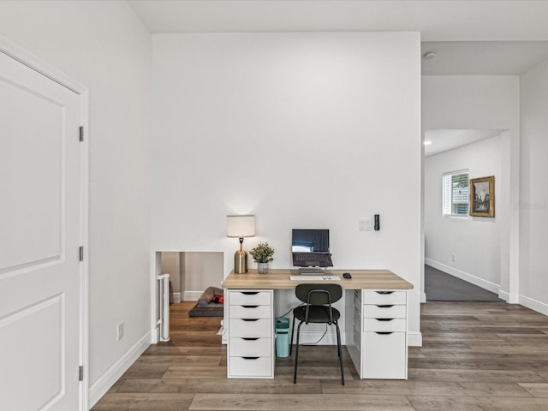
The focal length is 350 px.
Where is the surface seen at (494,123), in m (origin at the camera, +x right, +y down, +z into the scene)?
(3.00, -1.11, 4.70)

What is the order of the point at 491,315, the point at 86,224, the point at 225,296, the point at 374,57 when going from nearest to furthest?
the point at 86,224, the point at 225,296, the point at 374,57, the point at 491,315

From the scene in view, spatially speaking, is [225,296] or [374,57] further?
[374,57]

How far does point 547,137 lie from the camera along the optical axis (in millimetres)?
4199

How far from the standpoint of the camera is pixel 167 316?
3393 millimetres

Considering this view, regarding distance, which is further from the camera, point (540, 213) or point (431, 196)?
point (431, 196)

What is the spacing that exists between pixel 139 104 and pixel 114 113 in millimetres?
509

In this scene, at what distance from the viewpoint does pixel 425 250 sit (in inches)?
322

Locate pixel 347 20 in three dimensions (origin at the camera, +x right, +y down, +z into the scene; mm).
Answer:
(669, -1685, 3152)

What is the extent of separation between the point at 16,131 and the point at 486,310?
5.14m

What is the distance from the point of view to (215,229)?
3391 millimetres

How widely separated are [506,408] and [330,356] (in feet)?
4.30

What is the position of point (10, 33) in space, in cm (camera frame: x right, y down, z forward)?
(-124, -81, 162)

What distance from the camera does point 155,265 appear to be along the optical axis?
3389 millimetres

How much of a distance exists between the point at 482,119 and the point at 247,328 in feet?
13.8

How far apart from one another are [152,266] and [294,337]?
5.09ft

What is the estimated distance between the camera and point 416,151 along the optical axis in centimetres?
332

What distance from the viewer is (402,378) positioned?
2.67m

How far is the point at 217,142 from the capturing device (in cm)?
338

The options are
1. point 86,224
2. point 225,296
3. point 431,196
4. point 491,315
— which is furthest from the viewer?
point 431,196

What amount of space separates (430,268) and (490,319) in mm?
3622

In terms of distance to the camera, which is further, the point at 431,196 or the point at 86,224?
the point at 431,196

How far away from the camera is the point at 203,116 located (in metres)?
3.38
